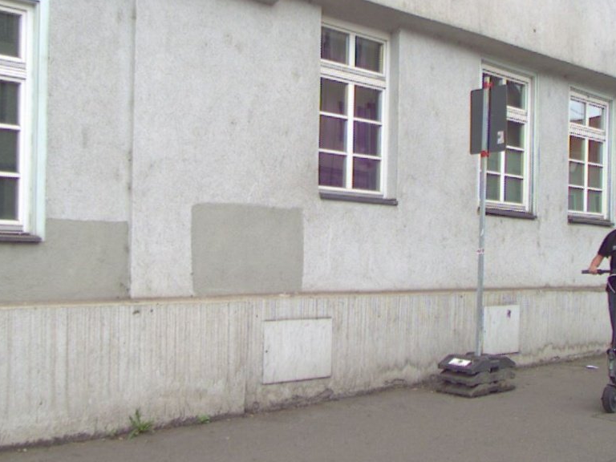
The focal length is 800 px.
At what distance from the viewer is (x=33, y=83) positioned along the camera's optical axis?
5.56 meters

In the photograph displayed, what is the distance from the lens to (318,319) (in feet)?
23.5

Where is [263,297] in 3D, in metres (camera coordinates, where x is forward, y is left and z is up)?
(6.69, 0.39, -0.55)

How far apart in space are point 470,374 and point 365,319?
3.77 feet

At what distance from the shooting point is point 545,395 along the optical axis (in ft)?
25.3

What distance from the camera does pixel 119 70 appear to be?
19.6 ft

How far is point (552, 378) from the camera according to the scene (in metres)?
8.70

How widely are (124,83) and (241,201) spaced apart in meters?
1.37

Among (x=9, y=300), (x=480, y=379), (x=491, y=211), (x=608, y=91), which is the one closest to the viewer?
(x=9, y=300)

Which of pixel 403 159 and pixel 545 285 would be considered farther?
pixel 545 285

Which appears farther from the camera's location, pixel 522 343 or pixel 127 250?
pixel 522 343

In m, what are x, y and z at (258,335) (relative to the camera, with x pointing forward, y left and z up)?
(6.65, 0.42, -0.85)

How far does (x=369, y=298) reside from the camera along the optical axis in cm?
762

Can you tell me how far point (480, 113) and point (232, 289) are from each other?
128 inches

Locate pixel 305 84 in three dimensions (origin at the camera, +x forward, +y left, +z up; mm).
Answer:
(7261, 32, 1272)

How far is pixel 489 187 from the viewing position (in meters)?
9.48

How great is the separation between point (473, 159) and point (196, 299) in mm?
4087

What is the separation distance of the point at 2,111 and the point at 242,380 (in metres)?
2.75

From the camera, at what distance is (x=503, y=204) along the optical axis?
375 inches

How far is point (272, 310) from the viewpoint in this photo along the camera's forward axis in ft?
22.2

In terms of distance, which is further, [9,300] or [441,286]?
[441,286]

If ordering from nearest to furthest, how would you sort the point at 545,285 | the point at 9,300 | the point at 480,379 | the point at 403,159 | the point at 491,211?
the point at 9,300 < the point at 480,379 < the point at 403,159 < the point at 491,211 < the point at 545,285

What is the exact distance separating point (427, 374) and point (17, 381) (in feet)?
14.5
